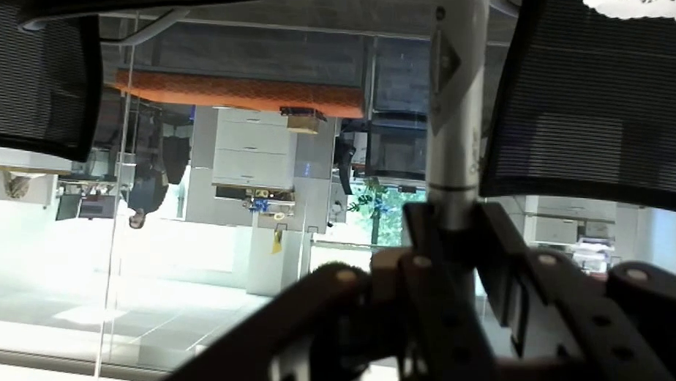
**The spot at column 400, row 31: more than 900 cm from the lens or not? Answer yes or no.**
no

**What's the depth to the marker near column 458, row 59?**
Roughly 15 cm from the viewpoint.

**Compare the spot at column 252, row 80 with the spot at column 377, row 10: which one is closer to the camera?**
The closer one is the spot at column 377, row 10.

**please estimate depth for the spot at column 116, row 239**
It's 525 cm away.

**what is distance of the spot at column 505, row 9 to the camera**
It's roughly 89 cm from the lens.

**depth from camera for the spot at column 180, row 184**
The depth is 535 cm.

